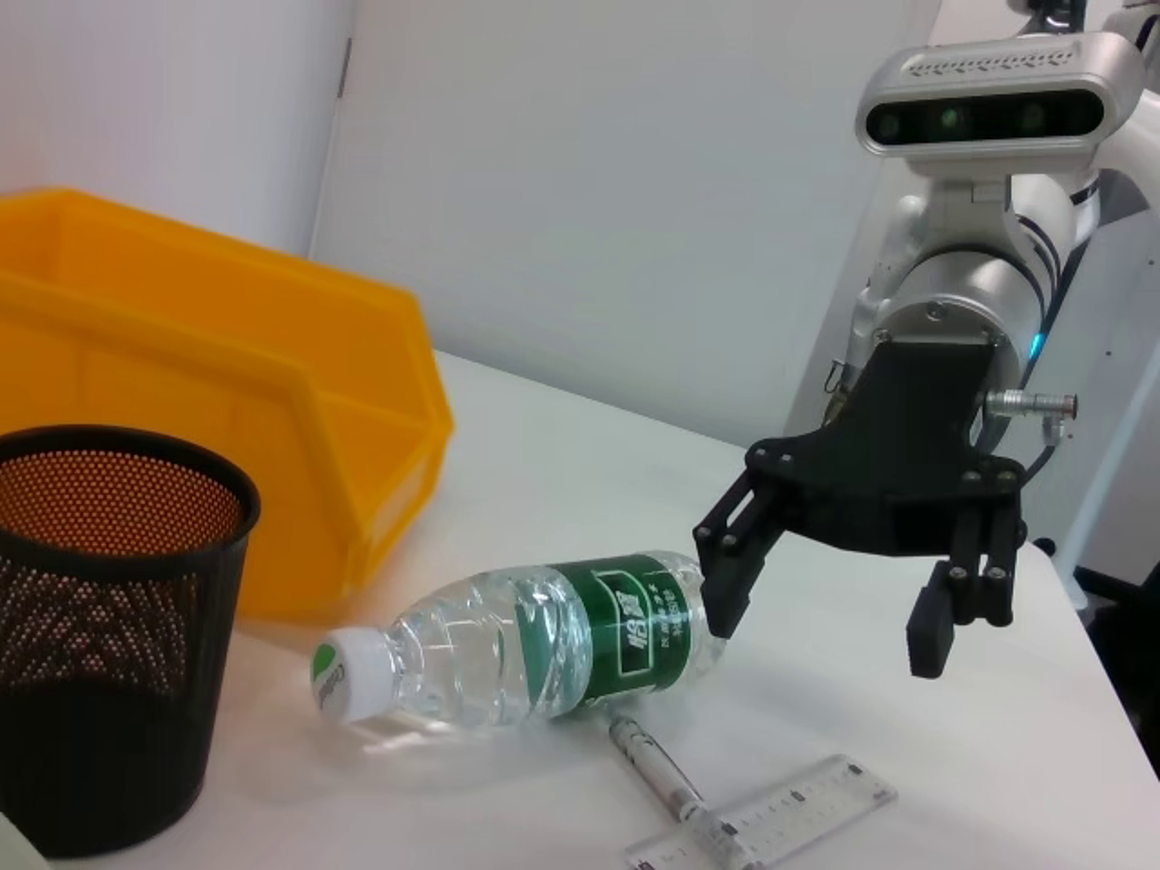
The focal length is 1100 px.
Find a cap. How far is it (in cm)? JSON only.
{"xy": [352, 669], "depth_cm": 37.6}
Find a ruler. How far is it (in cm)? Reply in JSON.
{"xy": [827, 796], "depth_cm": 45.1}
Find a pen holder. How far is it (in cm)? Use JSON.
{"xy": [127, 524], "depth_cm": 36.1}
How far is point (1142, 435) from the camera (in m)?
2.695
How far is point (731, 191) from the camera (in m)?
0.795
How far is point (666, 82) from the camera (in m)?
0.781
